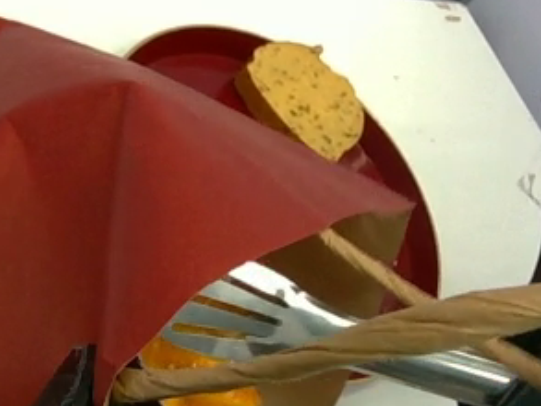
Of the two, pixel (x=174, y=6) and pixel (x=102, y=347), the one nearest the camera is pixel (x=102, y=347).
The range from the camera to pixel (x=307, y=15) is 729 mm.
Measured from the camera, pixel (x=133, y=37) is 569 mm away.
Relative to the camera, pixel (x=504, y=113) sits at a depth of 858 mm.
